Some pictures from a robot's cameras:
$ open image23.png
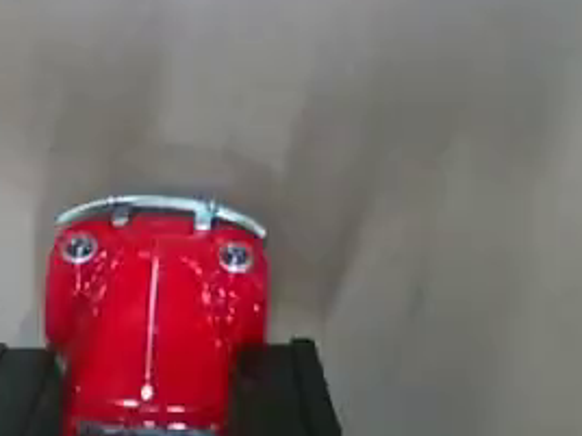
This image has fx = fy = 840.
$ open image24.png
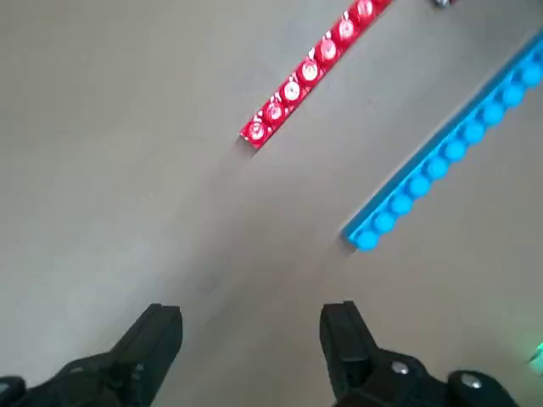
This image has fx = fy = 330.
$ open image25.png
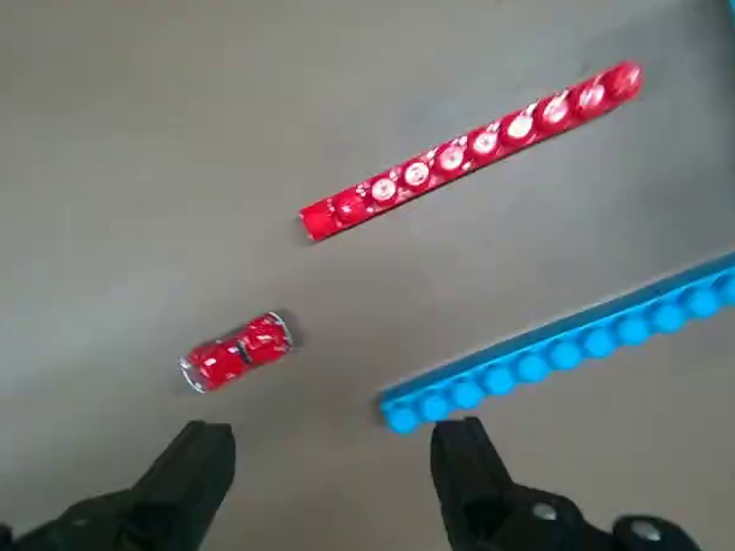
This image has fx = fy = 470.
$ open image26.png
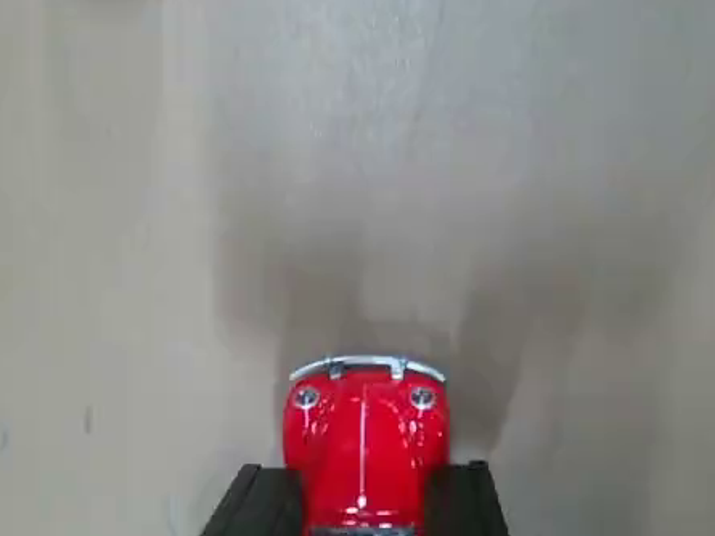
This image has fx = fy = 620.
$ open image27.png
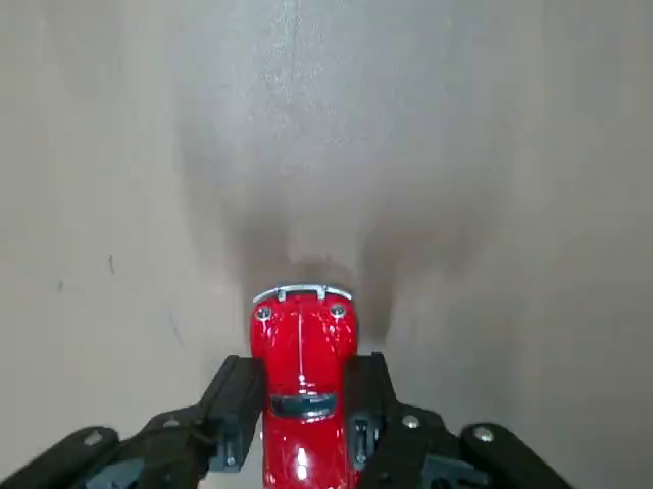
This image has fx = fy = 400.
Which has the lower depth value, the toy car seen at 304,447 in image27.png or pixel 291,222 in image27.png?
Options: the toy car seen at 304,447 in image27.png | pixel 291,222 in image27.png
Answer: the toy car seen at 304,447 in image27.png
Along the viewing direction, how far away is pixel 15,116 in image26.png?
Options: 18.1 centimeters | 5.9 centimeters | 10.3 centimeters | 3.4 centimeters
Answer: 18.1 centimeters
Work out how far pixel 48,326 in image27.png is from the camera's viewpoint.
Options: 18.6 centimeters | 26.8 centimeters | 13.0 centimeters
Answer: 18.6 centimeters
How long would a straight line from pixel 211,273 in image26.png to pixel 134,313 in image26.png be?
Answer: 2.6 centimeters
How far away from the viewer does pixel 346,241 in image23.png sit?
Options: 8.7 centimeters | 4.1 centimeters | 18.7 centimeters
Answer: 18.7 centimeters
